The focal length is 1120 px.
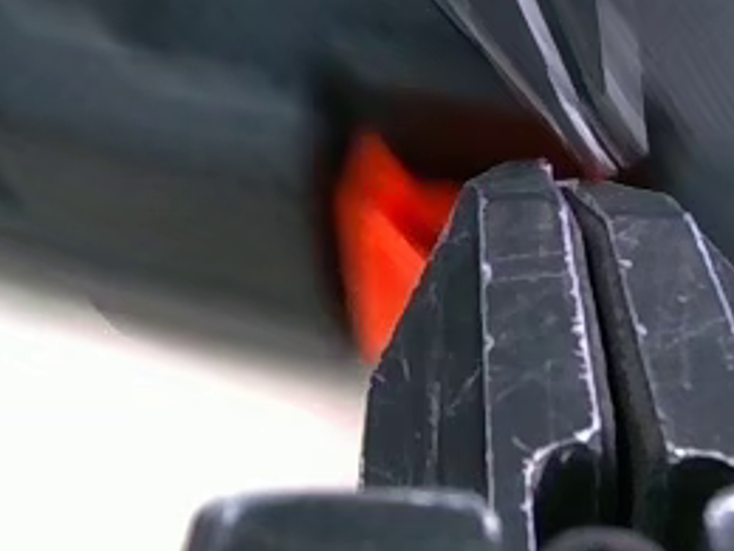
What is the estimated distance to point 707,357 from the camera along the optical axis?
2.65 inches

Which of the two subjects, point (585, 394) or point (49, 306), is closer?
point (585, 394)

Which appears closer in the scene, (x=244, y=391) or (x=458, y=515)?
(x=458, y=515)

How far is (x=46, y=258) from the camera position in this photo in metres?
0.158

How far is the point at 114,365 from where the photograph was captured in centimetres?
17.5

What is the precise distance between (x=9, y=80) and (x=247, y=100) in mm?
29

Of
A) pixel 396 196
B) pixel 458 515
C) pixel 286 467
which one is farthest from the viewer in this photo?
pixel 286 467

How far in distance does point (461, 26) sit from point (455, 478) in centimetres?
6.6

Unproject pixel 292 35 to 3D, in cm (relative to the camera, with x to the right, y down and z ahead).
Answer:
(-0.8, -2.7, 12.8)

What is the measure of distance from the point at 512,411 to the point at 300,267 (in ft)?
0.230

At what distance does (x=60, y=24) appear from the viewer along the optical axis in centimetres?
13.4

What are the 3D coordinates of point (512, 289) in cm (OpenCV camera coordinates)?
(1.0, 0.1, 7.3)

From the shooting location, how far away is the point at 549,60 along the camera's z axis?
11.0 centimetres

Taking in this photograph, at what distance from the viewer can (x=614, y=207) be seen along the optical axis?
0.083 metres

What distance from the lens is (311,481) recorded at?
0.162 metres

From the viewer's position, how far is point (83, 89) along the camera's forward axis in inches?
5.12

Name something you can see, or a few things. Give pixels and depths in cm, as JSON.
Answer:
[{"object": "latch", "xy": [385, 235], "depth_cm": 11.8}]
